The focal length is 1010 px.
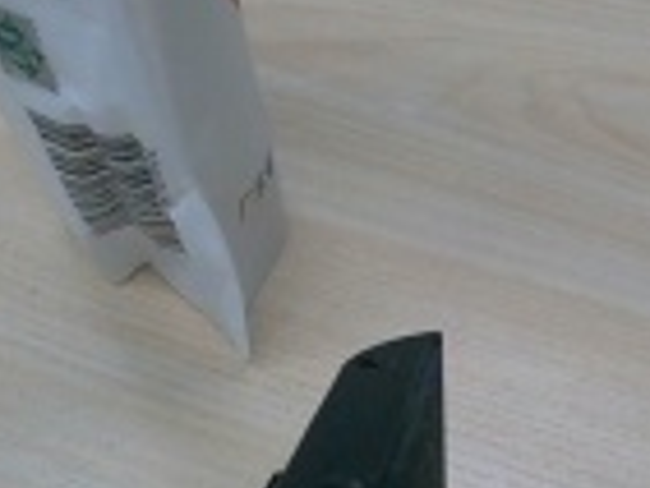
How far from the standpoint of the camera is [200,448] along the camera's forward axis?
0.18 m

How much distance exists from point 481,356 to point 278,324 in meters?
0.04

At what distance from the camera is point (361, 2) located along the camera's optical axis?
0.29 meters

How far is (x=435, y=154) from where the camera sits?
9.19 inches

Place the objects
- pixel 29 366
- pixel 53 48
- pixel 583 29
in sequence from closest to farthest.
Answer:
pixel 53 48
pixel 29 366
pixel 583 29

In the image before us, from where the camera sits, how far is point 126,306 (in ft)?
0.69

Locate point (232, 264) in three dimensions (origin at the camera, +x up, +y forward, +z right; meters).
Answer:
(-0.004, 0.192, -0.016)

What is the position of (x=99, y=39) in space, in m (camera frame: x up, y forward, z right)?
(0.029, 0.157, -0.031)

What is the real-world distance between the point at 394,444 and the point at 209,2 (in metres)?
0.11

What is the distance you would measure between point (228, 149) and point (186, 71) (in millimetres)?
20

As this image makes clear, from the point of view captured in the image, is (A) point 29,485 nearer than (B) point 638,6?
Yes

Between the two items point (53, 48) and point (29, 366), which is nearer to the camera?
point (53, 48)

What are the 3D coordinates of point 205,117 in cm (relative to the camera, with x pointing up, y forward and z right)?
(2.0, 17.3, -1.8)

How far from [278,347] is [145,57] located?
0.202 ft

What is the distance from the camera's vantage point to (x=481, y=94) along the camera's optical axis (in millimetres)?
249

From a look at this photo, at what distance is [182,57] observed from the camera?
16.4cm

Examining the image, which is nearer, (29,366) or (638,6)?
(29,366)

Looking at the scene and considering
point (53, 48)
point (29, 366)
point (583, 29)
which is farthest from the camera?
point (583, 29)

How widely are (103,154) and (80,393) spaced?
1.78 inches

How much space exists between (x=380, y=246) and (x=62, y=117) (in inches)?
2.66

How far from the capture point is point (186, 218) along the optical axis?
17.8cm

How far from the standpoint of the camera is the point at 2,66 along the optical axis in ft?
0.58

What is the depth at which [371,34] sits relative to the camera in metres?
0.28
